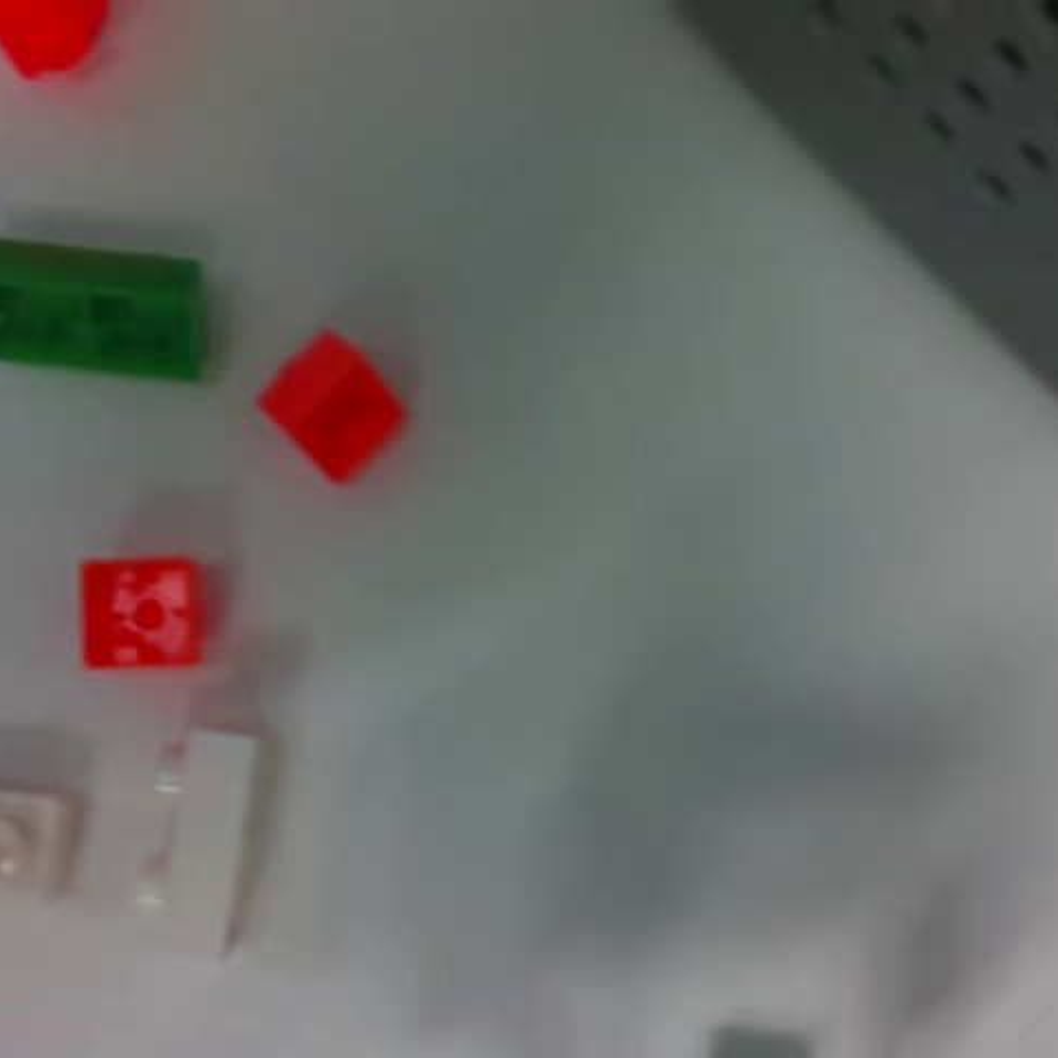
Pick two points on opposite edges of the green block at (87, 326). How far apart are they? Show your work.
Actual size ≈ 1.7 cm
Endpoints: (83, 370), (96, 251)
Size in the image = √((96 − 83)² + (370 − 251)²) = 120 px
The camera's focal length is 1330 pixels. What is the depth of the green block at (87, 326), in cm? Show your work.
Depth = focal length × actual size / size in the image = 1330 × 1.7 / 120 = 18.8 cm
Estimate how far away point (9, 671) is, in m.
0.200
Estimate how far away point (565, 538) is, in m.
0.204
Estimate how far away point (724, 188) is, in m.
0.210
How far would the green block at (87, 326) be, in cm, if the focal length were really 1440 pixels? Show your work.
Depth = focal length × actual size / size in the image = 1440 × 1.7 / 120 = 20.4 cm
